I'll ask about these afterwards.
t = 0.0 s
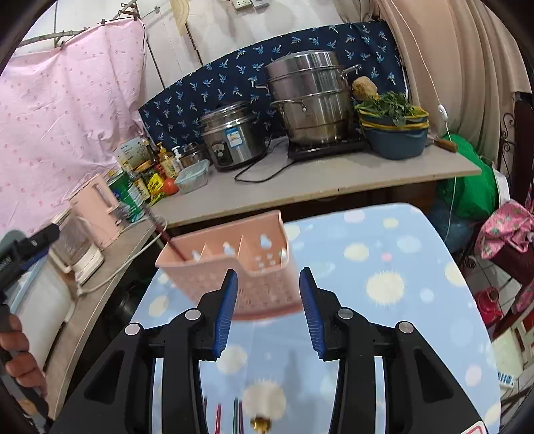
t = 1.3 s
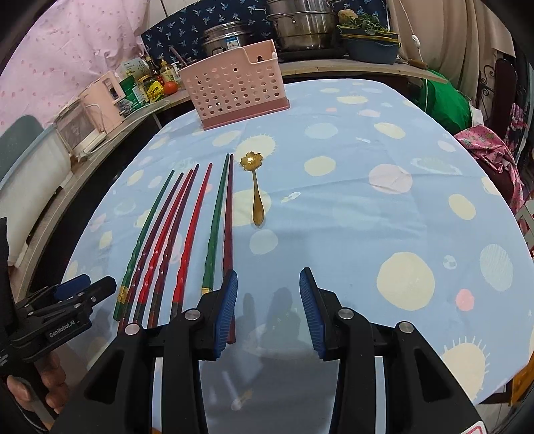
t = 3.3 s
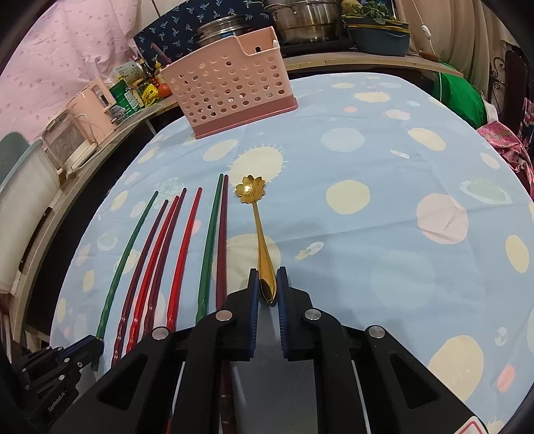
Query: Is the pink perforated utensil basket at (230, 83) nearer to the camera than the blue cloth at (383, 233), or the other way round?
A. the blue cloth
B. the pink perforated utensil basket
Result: A
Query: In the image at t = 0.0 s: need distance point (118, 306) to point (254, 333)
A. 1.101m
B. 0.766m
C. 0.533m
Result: C
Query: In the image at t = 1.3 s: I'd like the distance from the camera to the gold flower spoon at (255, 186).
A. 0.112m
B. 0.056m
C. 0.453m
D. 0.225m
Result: D
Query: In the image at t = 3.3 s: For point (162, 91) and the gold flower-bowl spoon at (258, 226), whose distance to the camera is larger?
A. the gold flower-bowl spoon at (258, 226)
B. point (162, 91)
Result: B
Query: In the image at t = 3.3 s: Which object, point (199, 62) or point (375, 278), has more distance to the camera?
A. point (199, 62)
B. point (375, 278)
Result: A
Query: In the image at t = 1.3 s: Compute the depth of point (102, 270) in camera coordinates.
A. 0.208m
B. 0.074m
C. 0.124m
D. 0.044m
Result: A
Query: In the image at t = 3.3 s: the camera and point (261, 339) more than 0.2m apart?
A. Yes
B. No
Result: B
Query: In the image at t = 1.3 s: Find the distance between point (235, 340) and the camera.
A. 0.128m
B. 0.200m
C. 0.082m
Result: A
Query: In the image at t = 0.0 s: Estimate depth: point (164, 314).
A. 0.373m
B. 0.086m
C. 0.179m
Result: A
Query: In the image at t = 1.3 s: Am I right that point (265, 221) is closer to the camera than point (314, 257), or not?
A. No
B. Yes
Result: A
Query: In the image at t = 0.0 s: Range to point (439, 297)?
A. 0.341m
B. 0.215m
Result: B
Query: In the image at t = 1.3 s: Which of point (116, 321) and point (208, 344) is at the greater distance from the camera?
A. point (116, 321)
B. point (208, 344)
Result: A
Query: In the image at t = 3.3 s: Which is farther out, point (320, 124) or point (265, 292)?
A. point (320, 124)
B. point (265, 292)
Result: A
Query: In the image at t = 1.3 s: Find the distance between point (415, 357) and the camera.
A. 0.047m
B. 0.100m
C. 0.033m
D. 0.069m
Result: A
